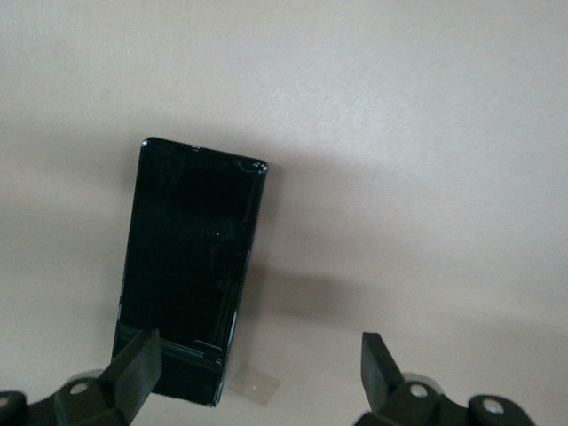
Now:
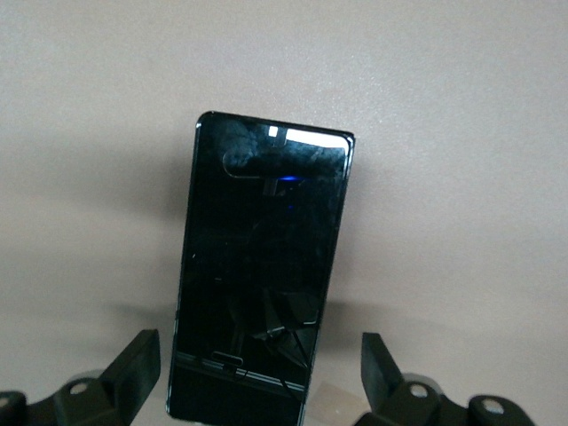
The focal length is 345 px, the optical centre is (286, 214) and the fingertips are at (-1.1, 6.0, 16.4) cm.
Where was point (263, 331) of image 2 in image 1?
[195, 313]
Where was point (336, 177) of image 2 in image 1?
[251, 199]
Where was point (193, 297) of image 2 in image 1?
[135, 283]
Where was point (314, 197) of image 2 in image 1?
[234, 214]
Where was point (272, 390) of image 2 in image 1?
[196, 362]
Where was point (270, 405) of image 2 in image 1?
[192, 376]
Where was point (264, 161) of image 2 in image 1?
[194, 181]
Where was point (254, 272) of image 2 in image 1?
[183, 269]
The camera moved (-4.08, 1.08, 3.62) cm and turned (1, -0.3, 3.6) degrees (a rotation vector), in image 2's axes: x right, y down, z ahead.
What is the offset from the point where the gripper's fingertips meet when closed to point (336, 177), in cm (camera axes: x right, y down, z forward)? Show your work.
Same point in image 1: (251, 199)
Lens distortion: small
Corrected for the turn = (251, 199) rotated by (-1, 0.3, -3.6) degrees = (252, 207)
Parallax in x = 252 − 336 = -84 px
Pixels from centre = 252 − 286 = -34 px
Depth = (focal length × move right − pixels from centre × move ahead) ÷ parallax = (345 × (-4.08) − (-34) × 3.62) ÷ (-84) = (-1407.6 − (-123.08)) ÷ (-84) = -1284.52 ÷ (-84) = 15.3 cm
Right of the camera = (x − centre x) × depth ÷ focal length = (336 − 286) × 15.3 ÷ 345 = 2.2 cm
Down from the camera = (y − centre y) × depth ÷ focal length = (177 − 214) × 15.3 ÷ 345 = -1.6 cm
Offset = (right, down, depth) − fingertips = (2.2, -1.6, 15.3) − (-1.1, 6.0, 16.4) = (3.3, -7.6, -1.1) cm
Would closing now pinch that exact spot? no
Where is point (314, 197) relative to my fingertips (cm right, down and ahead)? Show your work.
Same point in image 1: (234, 214)
Lens distortion: small
Corrected for the turn = (234, 214) rotated by (-1, 0.3, -3.6) degrees = (236, 223)
Parallax in x = 236 − 314 = -78 px
Pixels from centre = 236 − 286 = -50 px
Depth = (focal length × move right − pixels from centre × move ahead) ÷ parallax = (345 × (-4.08) − (-50) × 3.62) ÷ (-78) = (-1407.6 − (-181)) ÷ (-78) = -1226.6 ÷ (-78) = 15.7 cm
Right of the camera = (x − centre x) × depth ÷ focal length = (314 − 286) × 15.7 ÷ 345 = 1.3 cm
Down from the camera = (y − centre y) × depth ÷ focal length = (197 − 214) × 15.7 ÷ 345 = -0.8 cm
Offset = (right, down, depth) − fingertips = (1.3, -0.8, 15.7) − (-1.1, 6.0, 16.4) = (2.4, -6.8, -0.7) cm
Would closing now pinch that exact spot? no
